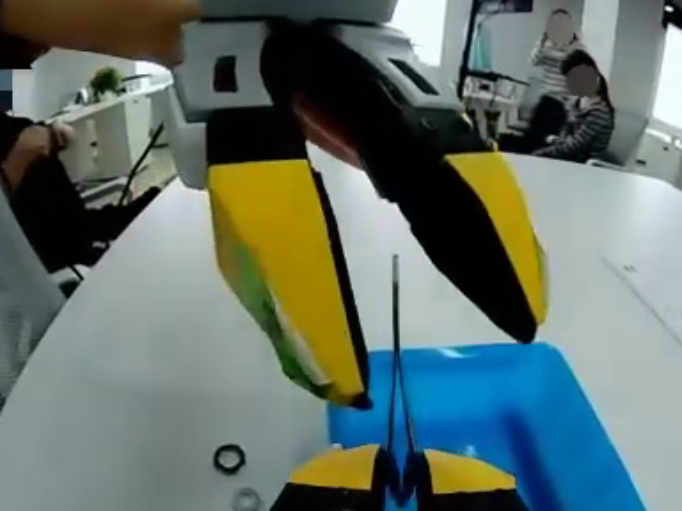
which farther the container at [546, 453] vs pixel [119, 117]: Pixel [119, 117].
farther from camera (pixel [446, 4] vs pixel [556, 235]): Pixel [446, 4].
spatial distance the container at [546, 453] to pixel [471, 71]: 185.5 cm.
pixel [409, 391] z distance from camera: 18.0 cm.
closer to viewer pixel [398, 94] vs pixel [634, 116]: Pixel [398, 94].
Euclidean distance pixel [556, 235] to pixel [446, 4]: 432.4 cm.
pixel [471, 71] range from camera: 161.6 cm.
